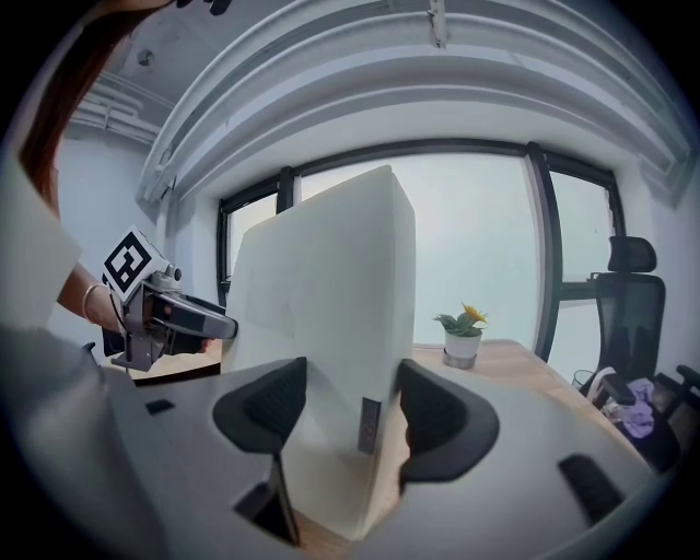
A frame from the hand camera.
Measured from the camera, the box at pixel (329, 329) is 9.3 cm away.
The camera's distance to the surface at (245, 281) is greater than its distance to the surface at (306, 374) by 4.7 cm.
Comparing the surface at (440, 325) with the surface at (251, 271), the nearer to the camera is the surface at (251, 271).
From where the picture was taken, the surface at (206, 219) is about 126.6 cm away.
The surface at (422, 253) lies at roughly 89.7 cm from the camera.
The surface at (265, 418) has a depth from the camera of 5.0 cm.
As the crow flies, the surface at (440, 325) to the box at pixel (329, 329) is 98.2 cm.
